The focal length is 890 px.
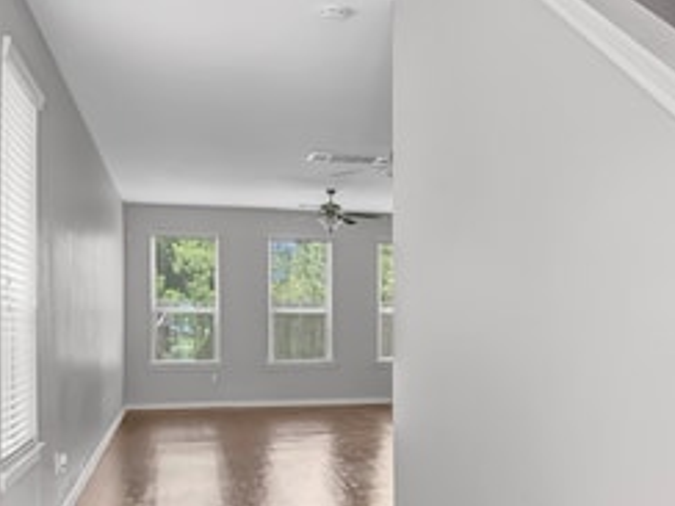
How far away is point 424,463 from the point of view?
342 centimetres

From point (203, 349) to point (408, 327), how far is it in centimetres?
810

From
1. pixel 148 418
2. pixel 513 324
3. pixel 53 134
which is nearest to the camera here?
pixel 513 324

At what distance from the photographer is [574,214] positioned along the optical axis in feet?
7.13

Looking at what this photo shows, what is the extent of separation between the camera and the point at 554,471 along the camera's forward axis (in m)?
2.25

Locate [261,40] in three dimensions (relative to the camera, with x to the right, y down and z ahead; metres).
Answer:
(-0.36, -1.05, 4.58)

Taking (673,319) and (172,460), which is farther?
(172,460)

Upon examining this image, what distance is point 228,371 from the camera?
11.5 m

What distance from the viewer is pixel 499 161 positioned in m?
2.68

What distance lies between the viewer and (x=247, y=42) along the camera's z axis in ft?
15.2

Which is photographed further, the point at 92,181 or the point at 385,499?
the point at 92,181

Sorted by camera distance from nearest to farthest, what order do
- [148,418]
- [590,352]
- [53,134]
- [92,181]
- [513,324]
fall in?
[590,352]
[513,324]
[53,134]
[92,181]
[148,418]

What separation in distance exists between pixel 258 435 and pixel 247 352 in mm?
2905

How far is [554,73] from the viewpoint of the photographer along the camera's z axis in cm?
229

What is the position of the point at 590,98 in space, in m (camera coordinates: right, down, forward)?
(0.61, -0.37, 2.09)

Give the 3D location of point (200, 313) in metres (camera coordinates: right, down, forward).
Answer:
(-1.69, 0.79, 11.51)

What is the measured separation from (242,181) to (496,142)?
666cm

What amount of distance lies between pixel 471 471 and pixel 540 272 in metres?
0.84

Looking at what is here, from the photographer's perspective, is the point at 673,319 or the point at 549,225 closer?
the point at 673,319

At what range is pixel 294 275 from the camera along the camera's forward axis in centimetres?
1177

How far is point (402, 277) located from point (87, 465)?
3759 mm

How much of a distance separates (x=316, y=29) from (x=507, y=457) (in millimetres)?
2532

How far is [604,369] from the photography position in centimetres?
200
